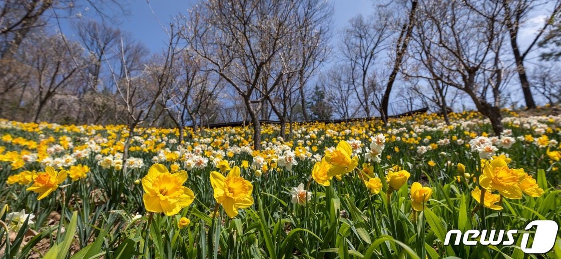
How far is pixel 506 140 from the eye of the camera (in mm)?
2477

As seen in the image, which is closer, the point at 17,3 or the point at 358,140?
the point at 358,140

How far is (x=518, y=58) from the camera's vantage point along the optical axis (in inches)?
434

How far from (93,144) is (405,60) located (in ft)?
27.9

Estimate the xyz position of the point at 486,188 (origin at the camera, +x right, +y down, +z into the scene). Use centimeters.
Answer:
(79, 22, 86)

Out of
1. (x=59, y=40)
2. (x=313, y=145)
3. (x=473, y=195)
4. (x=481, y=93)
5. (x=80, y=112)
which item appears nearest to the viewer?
(x=473, y=195)

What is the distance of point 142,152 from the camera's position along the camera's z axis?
185 inches

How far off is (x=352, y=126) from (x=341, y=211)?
27.0 ft

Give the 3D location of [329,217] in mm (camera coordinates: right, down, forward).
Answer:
(285, 513, 1323)

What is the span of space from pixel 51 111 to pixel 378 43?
2751 cm

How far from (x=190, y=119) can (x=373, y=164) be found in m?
21.0

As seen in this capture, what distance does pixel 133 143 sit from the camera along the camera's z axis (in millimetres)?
6160

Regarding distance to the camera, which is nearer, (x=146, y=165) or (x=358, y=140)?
(x=358, y=140)

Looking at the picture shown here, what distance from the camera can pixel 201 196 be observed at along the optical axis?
2.05m

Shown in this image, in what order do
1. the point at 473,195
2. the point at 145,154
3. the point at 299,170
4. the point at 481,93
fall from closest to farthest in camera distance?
the point at 473,195, the point at 299,170, the point at 145,154, the point at 481,93

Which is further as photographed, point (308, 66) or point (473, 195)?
point (308, 66)

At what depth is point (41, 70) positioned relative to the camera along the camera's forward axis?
43.4ft

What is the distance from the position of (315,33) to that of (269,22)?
2.25 meters

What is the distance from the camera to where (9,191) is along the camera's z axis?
91.4 inches

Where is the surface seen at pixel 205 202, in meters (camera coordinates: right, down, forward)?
(-0.68, 0.66, 2.04)

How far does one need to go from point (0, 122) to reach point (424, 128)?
45.5ft

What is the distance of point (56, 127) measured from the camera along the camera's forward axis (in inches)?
291

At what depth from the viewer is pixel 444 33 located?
6176 millimetres
